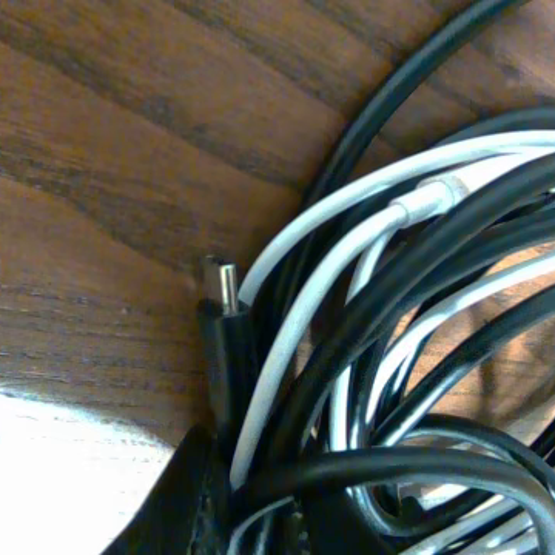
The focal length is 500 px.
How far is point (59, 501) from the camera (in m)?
0.09
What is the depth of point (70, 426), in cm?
8.5
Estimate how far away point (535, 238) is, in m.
0.07
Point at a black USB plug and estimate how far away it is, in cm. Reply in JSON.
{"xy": [222, 315], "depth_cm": 7.5}
